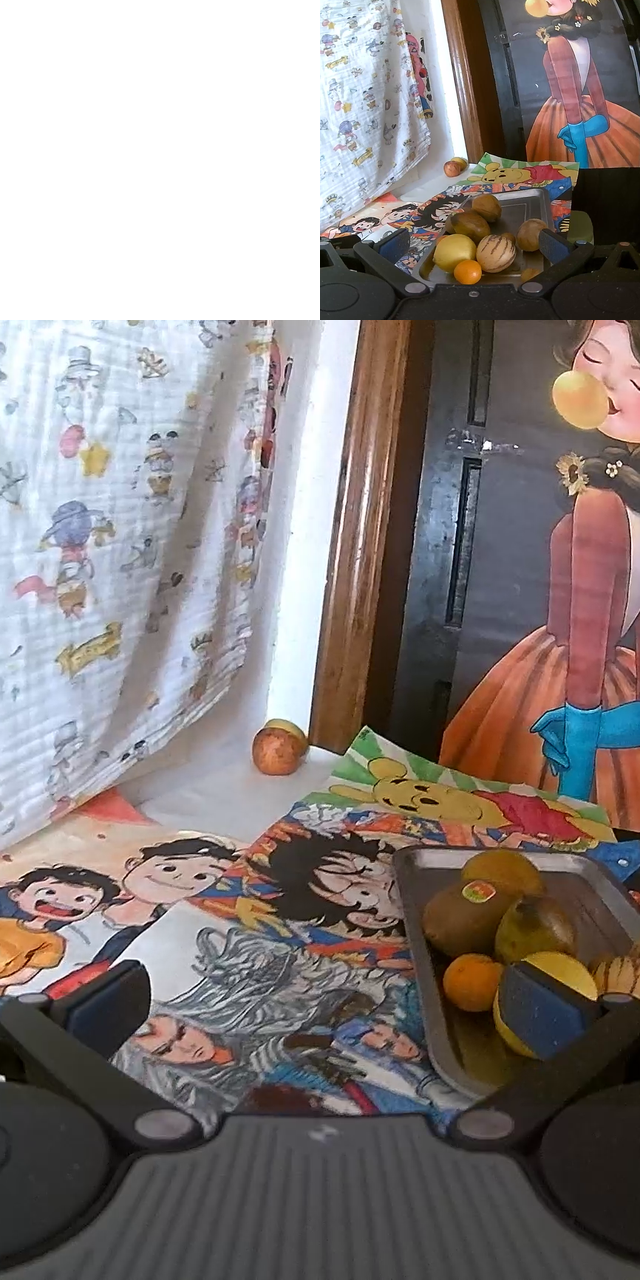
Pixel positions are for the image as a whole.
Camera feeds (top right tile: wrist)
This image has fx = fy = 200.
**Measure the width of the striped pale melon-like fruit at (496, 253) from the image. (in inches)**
2 in

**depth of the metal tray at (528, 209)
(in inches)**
16 in

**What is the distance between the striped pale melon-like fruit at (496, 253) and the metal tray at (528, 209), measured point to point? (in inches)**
7 in

